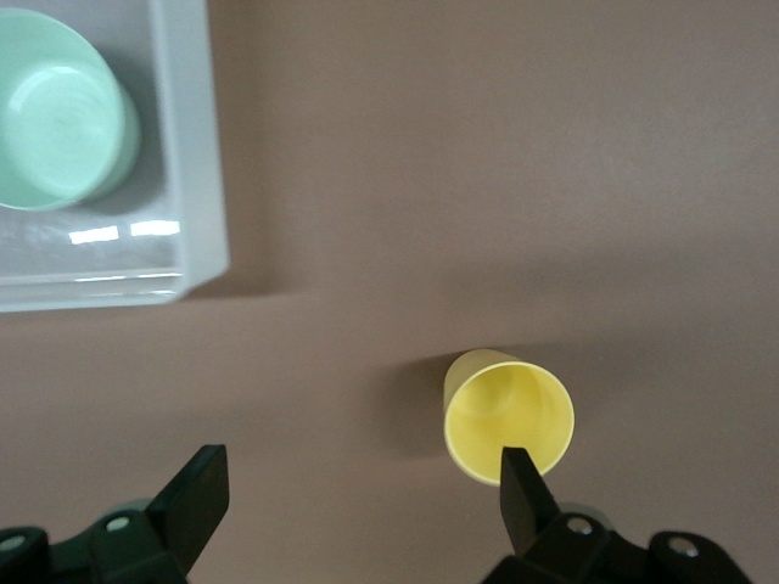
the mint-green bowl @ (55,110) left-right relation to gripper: left
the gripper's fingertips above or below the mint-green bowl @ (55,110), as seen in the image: below
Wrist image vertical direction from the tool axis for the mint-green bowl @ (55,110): up
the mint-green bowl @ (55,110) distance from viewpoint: 0.331 m
